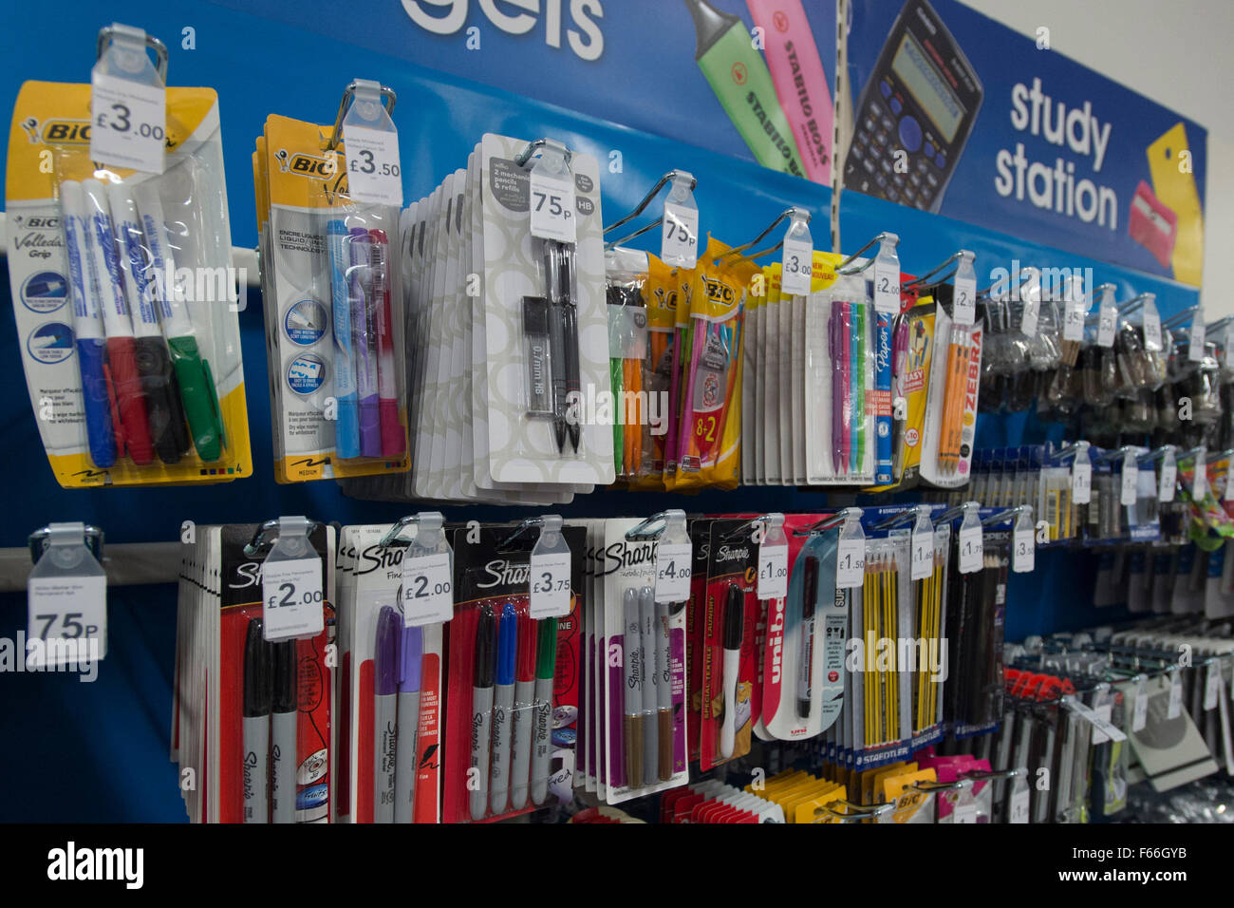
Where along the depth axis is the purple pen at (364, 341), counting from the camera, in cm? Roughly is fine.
Around 65 cm.

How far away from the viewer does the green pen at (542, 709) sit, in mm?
Around 674 mm.

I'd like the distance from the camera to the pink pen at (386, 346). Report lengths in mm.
Around 659 mm.

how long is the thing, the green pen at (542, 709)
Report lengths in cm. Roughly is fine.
Around 12 cm.

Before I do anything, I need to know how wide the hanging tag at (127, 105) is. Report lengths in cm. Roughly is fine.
Around 4 cm.

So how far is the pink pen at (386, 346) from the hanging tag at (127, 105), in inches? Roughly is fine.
Around 8 in.

